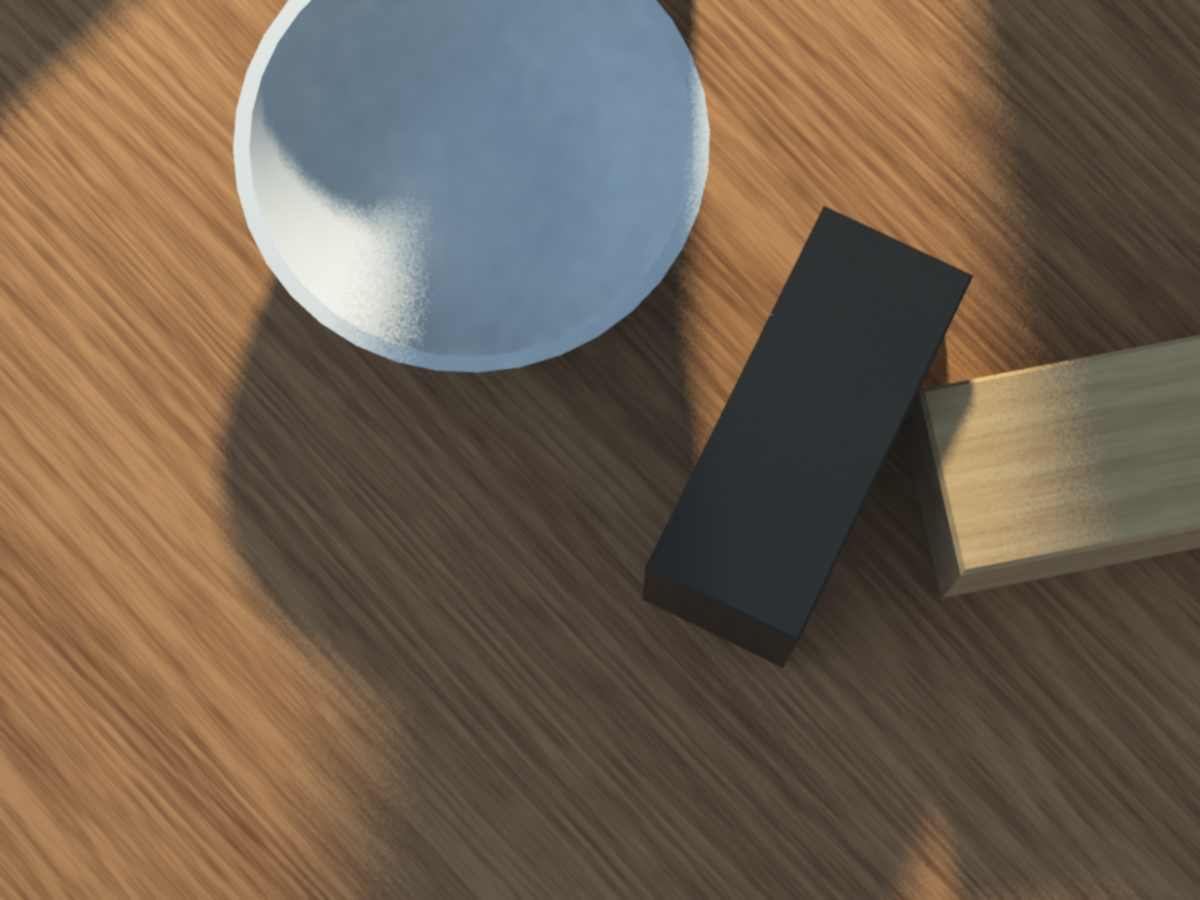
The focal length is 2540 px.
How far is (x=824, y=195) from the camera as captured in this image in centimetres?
50.7

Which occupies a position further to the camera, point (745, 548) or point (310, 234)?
point (310, 234)

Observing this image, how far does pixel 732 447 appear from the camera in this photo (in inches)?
17.92

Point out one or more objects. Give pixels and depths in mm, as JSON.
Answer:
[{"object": "bowl", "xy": [471, 169], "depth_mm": 504}]

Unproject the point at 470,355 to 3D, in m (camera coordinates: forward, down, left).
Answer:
(0.473, -0.018, 0.024)

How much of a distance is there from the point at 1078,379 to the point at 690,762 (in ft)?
0.337

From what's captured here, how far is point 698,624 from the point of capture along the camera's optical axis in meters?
0.486

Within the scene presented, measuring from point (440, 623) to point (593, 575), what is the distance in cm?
3.1

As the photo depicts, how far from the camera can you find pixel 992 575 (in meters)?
0.470

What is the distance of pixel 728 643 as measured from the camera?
0.489 metres

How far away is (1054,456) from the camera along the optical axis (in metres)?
0.466

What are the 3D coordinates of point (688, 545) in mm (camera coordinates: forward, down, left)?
(452, 17, -16)

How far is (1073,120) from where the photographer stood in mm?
510

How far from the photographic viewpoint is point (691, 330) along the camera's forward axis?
1.646 ft

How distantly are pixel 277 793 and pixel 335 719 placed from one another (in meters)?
0.018

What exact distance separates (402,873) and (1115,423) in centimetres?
15.8

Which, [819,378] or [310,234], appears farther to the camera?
[310,234]
